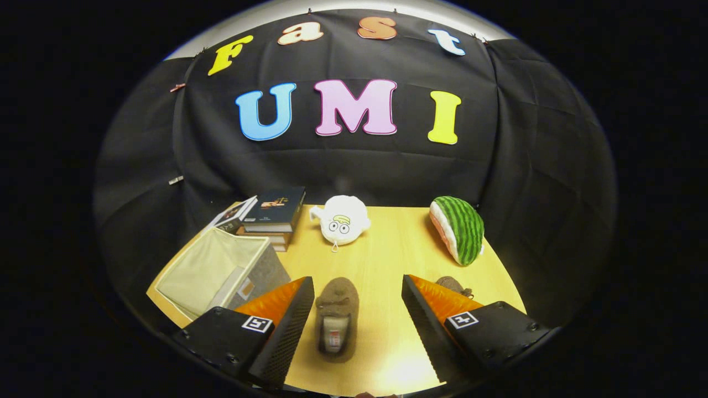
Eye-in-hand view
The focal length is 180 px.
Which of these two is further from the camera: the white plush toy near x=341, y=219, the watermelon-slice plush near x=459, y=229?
The white plush toy is more distant.

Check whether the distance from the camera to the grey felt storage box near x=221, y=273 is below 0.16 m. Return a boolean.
False

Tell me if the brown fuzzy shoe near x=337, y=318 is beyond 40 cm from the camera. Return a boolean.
False

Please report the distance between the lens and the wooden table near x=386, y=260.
Around 48.4 cm.

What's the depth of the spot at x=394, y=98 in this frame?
Around 65.1 cm.

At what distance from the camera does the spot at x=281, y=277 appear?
Its depth is about 36.9 cm.

